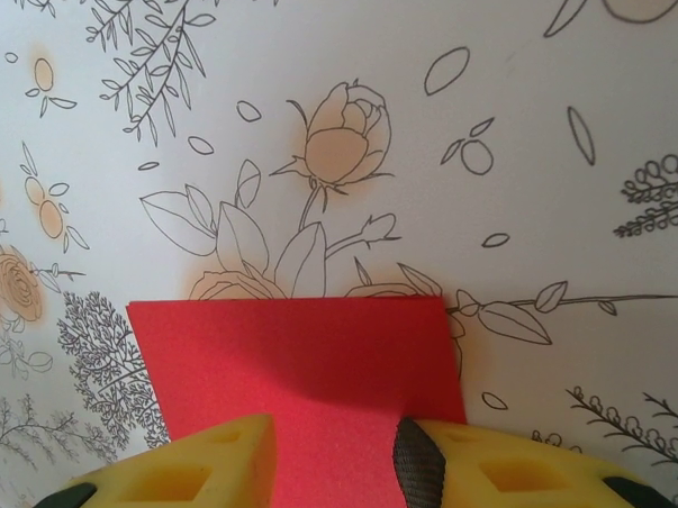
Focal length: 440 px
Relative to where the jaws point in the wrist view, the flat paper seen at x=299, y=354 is 1.2 centimetres up.
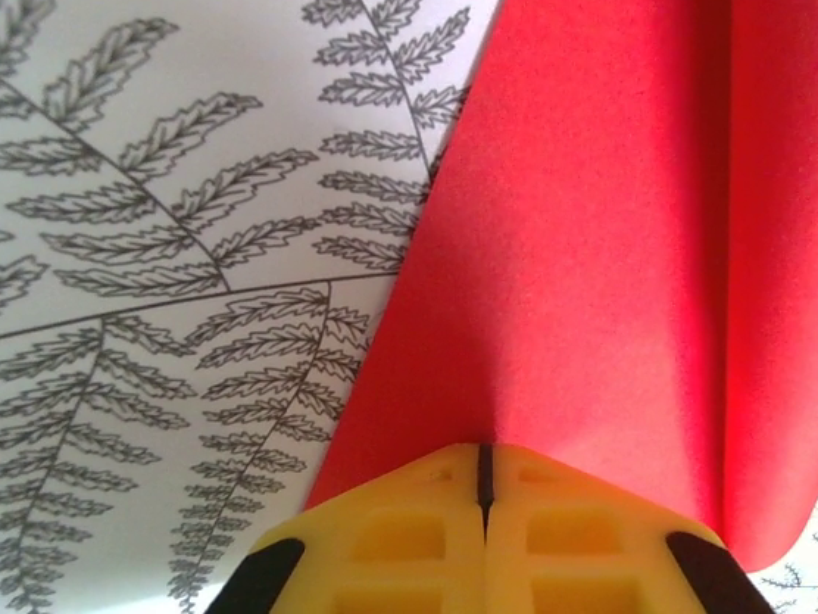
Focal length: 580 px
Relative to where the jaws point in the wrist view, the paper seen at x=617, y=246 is 3.7 centimetres up.
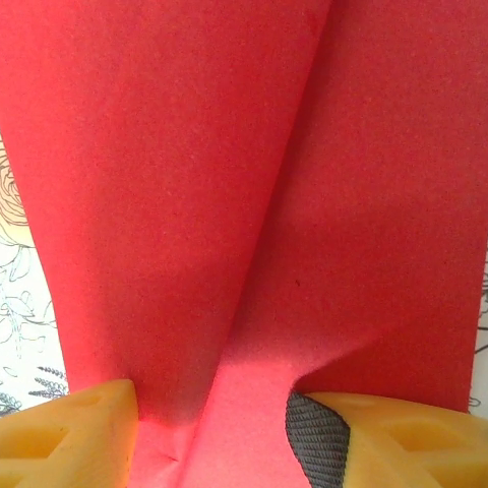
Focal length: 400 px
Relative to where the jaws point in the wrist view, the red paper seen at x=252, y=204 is 5.0 centimetres up.
